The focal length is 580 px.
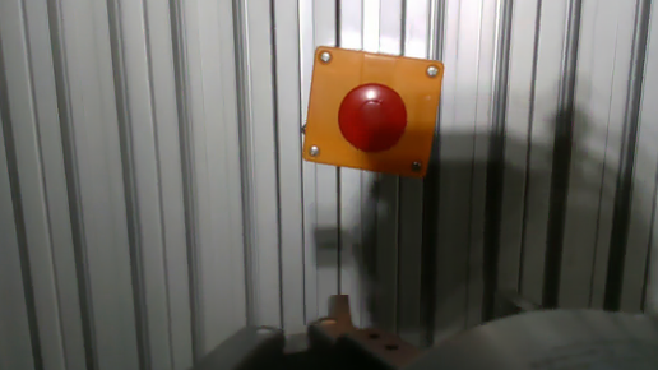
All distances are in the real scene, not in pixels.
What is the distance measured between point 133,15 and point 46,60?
0.241ft

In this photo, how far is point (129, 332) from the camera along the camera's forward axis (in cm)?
46.6

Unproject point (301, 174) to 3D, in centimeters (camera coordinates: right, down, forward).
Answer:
(-2.0, -0.8, 42.5)

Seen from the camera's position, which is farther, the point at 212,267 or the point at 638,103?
the point at 212,267

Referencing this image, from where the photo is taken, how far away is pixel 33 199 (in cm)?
44.3

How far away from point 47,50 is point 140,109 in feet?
0.254

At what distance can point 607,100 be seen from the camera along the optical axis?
398 mm

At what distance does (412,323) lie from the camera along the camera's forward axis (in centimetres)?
44.8

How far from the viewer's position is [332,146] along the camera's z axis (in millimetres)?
357

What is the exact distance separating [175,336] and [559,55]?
35.6 centimetres

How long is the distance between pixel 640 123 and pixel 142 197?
0.362 meters

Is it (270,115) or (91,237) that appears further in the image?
(91,237)

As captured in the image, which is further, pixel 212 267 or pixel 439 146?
pixel 212 267

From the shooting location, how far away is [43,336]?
18.57 inches

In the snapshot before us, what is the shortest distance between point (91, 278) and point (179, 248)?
7.7cm

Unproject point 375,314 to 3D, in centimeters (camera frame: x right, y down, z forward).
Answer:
(3.6, 10.0, 44.8)

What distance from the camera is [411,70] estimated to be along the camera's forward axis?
34.5 cm

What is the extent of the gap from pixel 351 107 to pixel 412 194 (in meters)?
0.117

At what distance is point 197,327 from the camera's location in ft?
1.514

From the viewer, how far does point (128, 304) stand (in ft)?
1.510

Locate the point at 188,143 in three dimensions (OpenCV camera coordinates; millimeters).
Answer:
(-104, -31, 425)
